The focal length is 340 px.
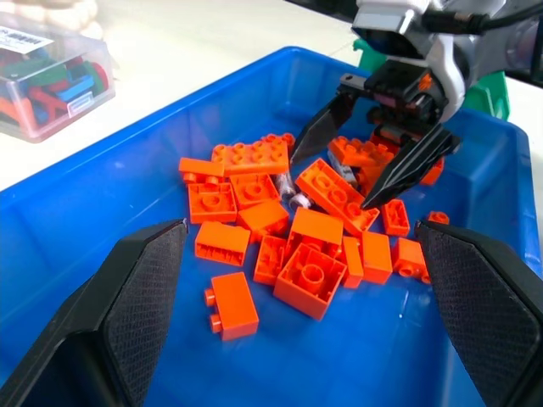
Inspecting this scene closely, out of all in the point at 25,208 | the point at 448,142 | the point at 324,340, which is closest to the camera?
the point at 25,208

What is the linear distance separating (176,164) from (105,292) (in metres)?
0.187

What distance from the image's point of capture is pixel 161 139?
0.216 m

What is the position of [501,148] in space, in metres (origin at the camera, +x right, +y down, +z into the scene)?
(0.202, -0.050, 0.290)

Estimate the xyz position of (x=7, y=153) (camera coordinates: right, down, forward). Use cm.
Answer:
(-20.9, -4.1, 26.2)

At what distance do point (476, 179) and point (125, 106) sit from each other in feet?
1.125

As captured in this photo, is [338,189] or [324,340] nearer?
[324,340]

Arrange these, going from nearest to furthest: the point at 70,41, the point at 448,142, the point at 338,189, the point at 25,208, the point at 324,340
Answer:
1. the point at 25,208
2. the point at 324,340
3. the point at 448,142
4. the point at 338,189
5. the point at 70,41

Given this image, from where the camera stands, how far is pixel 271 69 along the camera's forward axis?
1.022ft

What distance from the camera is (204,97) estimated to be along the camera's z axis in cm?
23.8

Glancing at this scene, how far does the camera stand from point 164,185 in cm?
23.7

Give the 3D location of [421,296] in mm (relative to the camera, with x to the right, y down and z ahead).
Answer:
(94, 58, 210)

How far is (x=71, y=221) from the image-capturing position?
0.179 m

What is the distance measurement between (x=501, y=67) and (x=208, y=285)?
0.865 ft

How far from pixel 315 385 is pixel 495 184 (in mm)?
209

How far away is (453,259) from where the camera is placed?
3.23 inches

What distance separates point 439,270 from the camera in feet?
0.292

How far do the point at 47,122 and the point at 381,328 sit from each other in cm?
29.9

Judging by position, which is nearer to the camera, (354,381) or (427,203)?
(354,381)

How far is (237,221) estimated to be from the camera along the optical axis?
8.86 inches

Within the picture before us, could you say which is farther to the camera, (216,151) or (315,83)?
(315,83)

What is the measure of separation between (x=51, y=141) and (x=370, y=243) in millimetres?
270

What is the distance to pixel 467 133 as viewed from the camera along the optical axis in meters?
0.303
